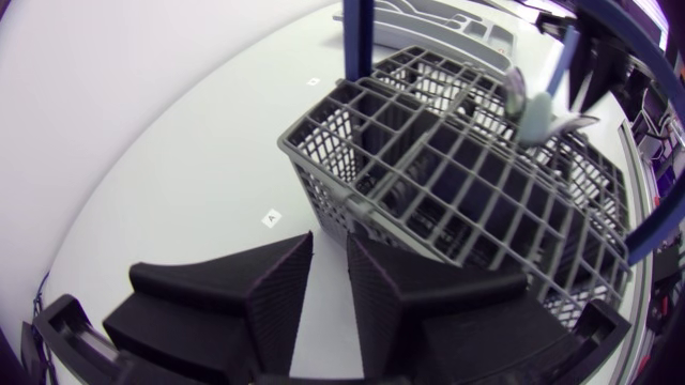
The real-world distance between the spot at x=270, y=64 and the spot at x=310, y=131 is approximately 14.4 inches.
Of the two, the spot at x=209, y=225 and the spot at x=270, y=64, the farther is the spot at x=270, y=64.
The depth of the spot at x=197, y=123 is 13.9 inches.
Looking at the spot at x=189, y=99 and the spot at x=310, y=131, the camera sits closer to the spot at x=310, y=131.
